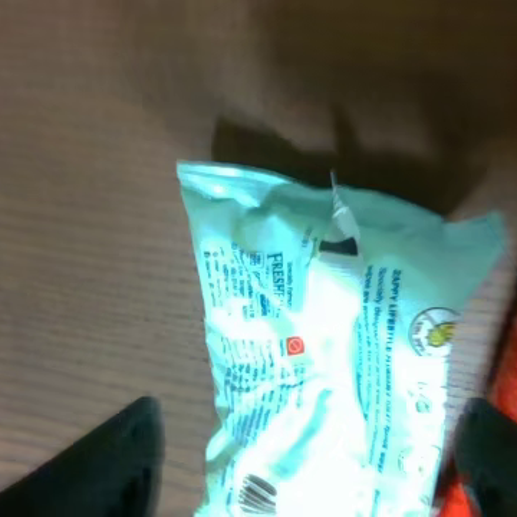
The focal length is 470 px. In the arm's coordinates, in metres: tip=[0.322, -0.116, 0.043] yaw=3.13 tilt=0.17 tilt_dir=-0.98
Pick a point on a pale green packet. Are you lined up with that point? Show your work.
Pale green packet: pixel (342, 275)
Where the gripper would land: (313, 356)
Error right in the image ≈ 0.007 m
Error up in the image ≈ 0.025 m
Image right, in the arm's axes = (cos(yaw), sin(yaw)) = (cos(3.13), sin(3.13)) = (-1.000, 0.012)
Image up, in the arm's axes = (-sin(yaw), cos(yaw)) = (-0.012, -1.000)
Move = error right × image right + error up × image up = 0.007 × (-1.000, 0.012) + 0.025 × (-0.012, -1.000) = (-0.007, -0.025) m
Goal = tip + move = (0.322, -0.116) + (-0.007, -0.025) = (0.315, -0.141) m
Distance to move = √((-0.007)² + (-0.025)²) = 0.026 m
Lined up (within 0.02 m)? 0.026 ≥ 0.02, so no
